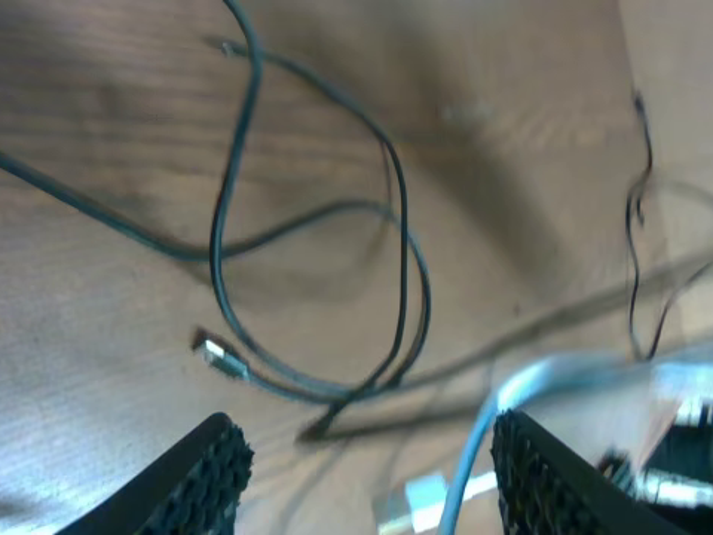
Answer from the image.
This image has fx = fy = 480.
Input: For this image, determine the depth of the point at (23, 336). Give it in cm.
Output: Close to 22 cm.
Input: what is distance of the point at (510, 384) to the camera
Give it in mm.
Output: 463 mm, roughly.
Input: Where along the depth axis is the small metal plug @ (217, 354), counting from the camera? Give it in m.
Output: It's 0.27 m away.
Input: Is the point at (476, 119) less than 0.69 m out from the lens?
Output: yes
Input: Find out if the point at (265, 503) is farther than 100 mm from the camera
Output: yes
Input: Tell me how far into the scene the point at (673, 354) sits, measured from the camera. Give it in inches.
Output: Its depth is about 30 in.
